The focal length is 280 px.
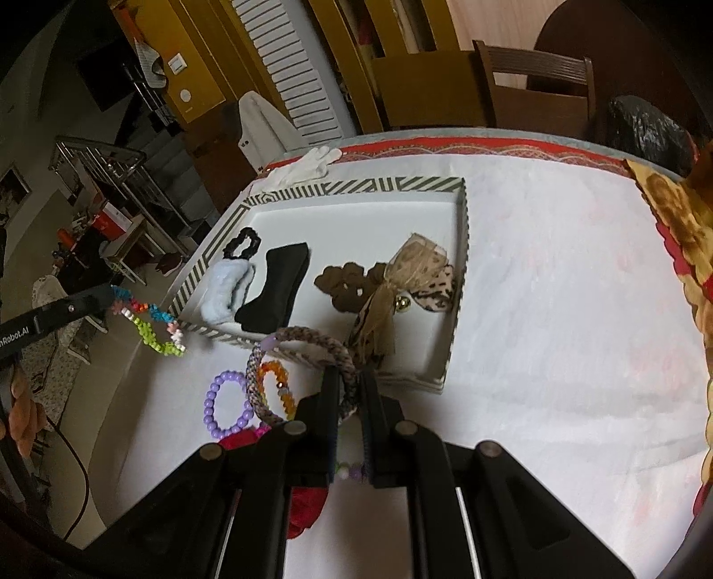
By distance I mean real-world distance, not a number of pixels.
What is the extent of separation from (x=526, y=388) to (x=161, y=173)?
10.276ft

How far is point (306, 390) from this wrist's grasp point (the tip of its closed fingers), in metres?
0.11

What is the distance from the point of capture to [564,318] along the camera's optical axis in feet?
0.58

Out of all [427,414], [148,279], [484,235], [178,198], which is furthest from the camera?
[148,279]

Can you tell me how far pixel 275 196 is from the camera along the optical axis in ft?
1.25

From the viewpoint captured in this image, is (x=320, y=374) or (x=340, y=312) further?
(x=340, y=312)

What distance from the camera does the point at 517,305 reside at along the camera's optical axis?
0.661 ft

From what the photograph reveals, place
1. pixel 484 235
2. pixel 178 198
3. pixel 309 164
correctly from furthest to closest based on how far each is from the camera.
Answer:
pixel 178 198, pixel 309 164, pixel 484 235

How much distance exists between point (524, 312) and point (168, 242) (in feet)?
8.59

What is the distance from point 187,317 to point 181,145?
3214 millimetres

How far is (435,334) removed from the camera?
8.31 inches

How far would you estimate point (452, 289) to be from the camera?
8.45 inches

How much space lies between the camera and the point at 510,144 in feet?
1.10

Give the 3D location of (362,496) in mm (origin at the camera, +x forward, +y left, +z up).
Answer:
(160, -13, -138)

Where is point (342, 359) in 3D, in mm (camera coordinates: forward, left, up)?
(123, 1, -25)

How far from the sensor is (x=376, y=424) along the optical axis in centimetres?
7.9

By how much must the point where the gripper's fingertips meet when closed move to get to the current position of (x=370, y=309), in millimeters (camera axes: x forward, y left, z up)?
(75, -18, 33)

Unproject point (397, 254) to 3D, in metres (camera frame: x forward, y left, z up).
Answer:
(0.224, -0.044, 0.042)

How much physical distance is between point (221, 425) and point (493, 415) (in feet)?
0.79

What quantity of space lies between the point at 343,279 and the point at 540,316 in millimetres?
182

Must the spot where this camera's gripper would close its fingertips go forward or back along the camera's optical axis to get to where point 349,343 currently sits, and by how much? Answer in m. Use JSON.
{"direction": "forward", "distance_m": 0.071}

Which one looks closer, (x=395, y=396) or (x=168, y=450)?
(x=395, y=396)

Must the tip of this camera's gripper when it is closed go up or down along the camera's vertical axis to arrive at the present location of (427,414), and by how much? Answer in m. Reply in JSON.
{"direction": "down", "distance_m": 0.044}

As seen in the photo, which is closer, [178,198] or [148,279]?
[178,198]

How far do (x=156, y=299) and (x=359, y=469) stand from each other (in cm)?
240.4

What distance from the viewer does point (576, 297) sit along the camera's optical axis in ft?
0.59

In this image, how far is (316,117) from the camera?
2.966 feet
